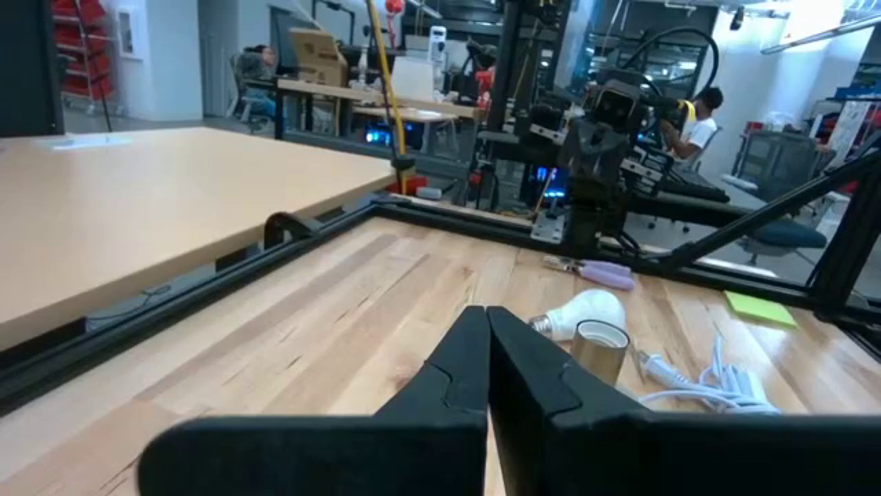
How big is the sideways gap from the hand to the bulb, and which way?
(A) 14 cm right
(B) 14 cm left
(A)

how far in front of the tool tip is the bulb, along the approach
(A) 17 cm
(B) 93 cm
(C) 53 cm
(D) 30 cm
(D)

